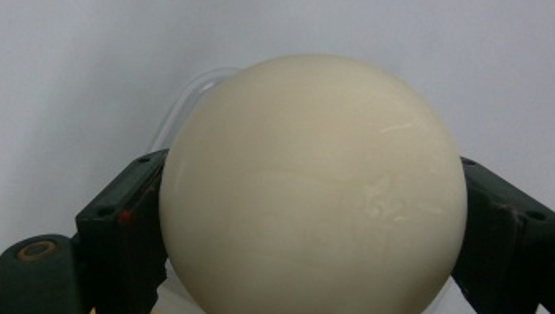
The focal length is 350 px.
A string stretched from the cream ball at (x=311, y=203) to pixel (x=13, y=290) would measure 2 inches.
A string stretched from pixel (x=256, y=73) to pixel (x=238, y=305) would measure 2 inches.
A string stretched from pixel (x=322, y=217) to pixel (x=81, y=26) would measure 6 inches.
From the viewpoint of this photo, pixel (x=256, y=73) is 3 inches away.
